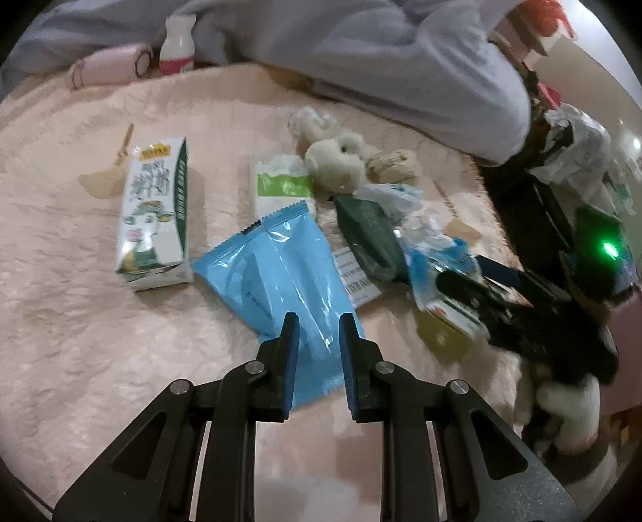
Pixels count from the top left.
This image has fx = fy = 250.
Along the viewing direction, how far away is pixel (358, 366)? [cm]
8.2 cm
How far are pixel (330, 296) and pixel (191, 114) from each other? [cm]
24.8 cm
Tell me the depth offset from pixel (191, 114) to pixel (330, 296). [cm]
-7.0 cm
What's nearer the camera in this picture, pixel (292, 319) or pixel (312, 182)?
pixel (292, 319)
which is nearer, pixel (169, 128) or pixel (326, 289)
pixel (326, 289)
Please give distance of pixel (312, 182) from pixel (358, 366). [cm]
16.6 cm
